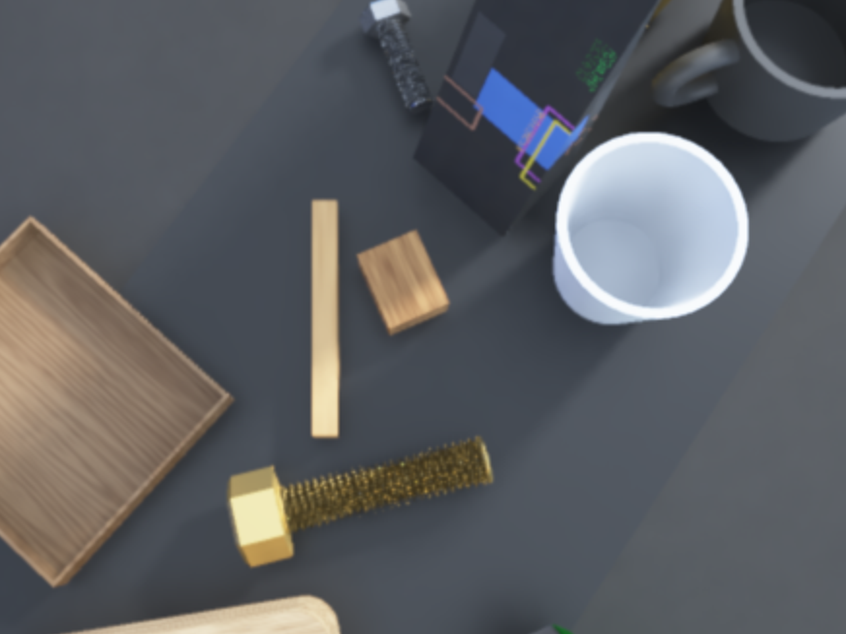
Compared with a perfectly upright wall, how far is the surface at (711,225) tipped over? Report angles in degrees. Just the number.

8

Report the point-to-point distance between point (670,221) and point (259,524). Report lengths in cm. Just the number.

20

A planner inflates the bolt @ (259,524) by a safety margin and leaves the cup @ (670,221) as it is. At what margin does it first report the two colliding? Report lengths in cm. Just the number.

7

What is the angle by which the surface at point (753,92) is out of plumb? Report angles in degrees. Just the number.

4

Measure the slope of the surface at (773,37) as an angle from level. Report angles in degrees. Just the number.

0

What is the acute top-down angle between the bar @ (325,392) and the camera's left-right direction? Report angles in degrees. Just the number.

89

